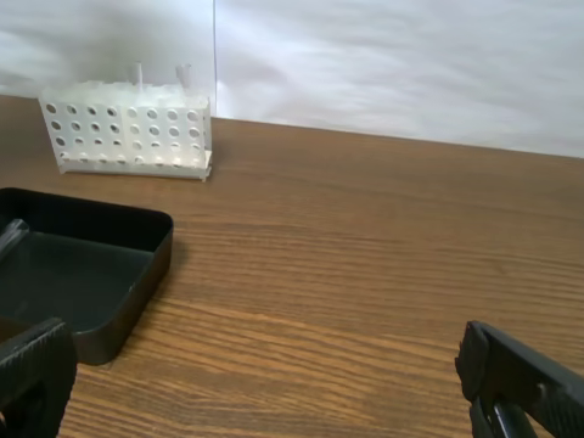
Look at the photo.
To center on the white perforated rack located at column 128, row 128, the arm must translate left.
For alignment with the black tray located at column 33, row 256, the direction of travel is left.
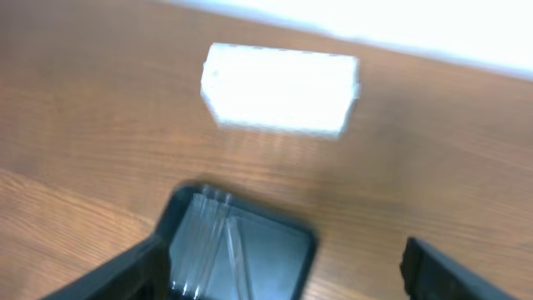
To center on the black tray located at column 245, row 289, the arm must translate left.
